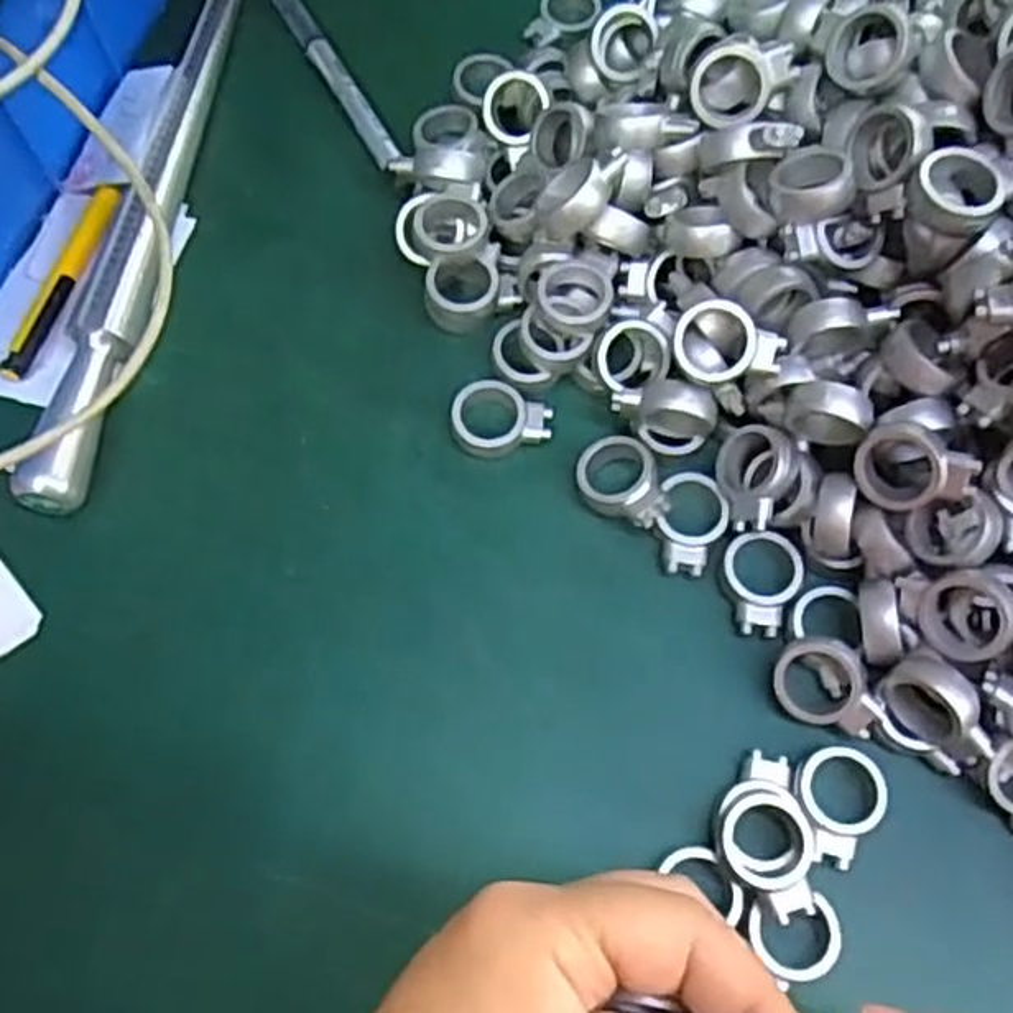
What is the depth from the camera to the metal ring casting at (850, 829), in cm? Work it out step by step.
Edges: (842, 745), (842, 870)
Real size parallel to the image plane: about 3.7 cm
Size in pixels = 870 - 745 = 125 px
Focal length: about 1000 px
Depth = focal length * real size / size in pixels = 1000 * 3.7 / 125 = 29.6 cm
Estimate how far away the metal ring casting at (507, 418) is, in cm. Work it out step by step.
Edges: (448, 418), (553, 418)
Real size parallel to the image plane: about 3.6 cm
Size in pixels = 553 - 448 = 105 px
Depth = focal length * real size / size in pixels = 1000 * 3.6 / 105 = 34.3 cm
